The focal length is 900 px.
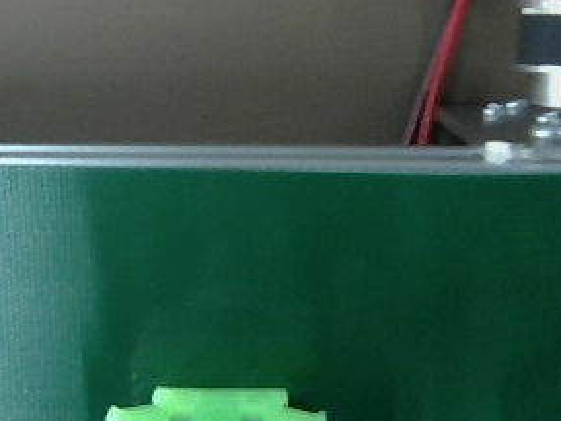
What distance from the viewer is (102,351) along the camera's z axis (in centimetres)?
16.3

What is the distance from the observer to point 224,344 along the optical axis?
0.163 metres

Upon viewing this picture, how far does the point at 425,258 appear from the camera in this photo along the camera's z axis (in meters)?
0.162

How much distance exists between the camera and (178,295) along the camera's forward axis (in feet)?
0.529

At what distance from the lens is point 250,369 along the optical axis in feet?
0.540

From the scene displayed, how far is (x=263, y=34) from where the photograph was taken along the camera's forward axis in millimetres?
216

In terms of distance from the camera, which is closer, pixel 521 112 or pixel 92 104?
pixel 521 112

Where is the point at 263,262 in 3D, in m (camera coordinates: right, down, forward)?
(-0.003, 0.009, 0.161)

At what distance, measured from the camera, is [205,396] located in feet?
0.538

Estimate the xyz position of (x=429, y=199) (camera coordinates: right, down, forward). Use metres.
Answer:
(0.025, -0.002, 0.160)

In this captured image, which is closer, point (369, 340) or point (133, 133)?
point (369, 340)

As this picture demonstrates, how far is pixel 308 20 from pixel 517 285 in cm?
8.5

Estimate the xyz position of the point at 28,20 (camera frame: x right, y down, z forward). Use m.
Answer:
(-0.061, -0.046, 0.212)

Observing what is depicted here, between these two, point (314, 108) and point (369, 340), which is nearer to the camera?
point (369, 340)

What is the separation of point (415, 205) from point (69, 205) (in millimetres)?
61

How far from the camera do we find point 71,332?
0.162 metres

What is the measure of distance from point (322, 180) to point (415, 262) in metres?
0.022

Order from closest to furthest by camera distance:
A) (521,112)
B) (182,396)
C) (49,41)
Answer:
(182,396) → (521,112) → (49,41)

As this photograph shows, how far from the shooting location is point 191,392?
0.164 m

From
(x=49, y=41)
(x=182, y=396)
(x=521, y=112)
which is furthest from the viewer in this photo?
(x=49, y=41)

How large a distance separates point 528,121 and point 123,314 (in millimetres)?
88

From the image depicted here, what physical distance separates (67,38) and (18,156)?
0.216 feet
